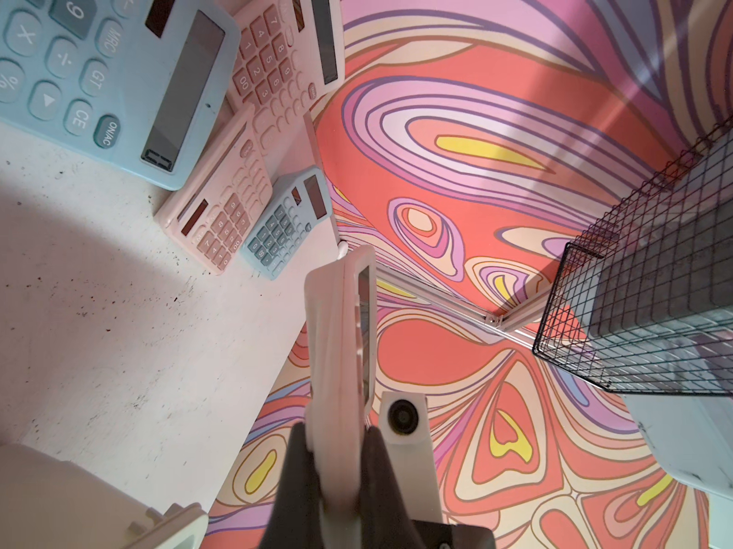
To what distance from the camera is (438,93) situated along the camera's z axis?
345 mm

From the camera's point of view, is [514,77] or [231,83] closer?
[231,83]

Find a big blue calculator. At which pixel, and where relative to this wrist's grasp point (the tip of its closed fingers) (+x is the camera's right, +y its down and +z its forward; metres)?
(64, 72), offset (-0.149, -0.143, 0.053)

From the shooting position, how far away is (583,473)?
0.671m

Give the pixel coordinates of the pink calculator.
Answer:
[339,342]

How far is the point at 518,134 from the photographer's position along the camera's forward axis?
1.143ft

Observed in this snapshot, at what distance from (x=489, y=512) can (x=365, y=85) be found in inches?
30.60

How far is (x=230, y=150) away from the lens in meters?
0.264

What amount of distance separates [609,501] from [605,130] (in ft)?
2.374

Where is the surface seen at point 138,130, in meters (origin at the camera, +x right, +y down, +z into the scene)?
(-0.141, -0.083, 0.186)

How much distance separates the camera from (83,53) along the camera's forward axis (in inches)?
6.03

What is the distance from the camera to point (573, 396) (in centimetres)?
72.7

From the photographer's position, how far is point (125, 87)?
173 millimetres

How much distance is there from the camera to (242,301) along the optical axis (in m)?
0.431

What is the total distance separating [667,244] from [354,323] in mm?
242

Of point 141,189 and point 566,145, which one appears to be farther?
point 566,145

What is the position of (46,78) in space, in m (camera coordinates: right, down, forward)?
(-0.155, -0.089, 0.145)

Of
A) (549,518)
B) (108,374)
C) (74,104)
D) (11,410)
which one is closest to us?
(74,104)

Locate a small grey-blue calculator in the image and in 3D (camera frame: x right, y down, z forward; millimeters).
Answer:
(287, 223), at (-108, -66, 417)

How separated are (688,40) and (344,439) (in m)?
0.350
